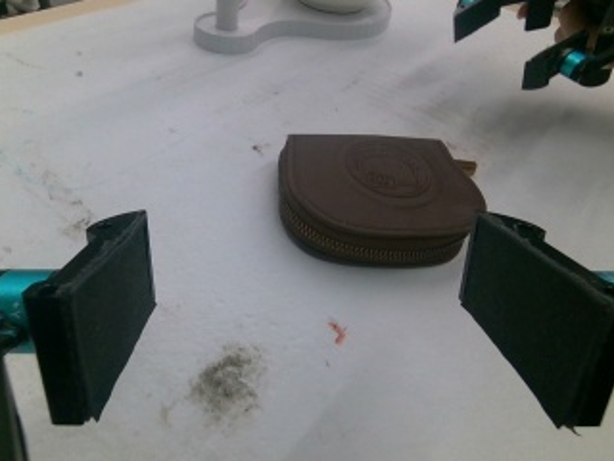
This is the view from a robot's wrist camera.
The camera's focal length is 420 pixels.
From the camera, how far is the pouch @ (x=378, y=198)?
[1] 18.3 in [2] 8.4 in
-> 2
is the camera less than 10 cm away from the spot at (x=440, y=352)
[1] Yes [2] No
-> 2
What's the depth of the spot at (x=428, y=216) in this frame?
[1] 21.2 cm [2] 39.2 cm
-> 1
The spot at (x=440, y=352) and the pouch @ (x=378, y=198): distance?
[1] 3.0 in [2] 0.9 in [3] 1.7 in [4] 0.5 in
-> 1
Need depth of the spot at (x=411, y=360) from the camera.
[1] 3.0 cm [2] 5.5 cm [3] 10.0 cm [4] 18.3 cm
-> 4
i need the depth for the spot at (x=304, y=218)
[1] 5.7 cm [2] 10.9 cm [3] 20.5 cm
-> 3
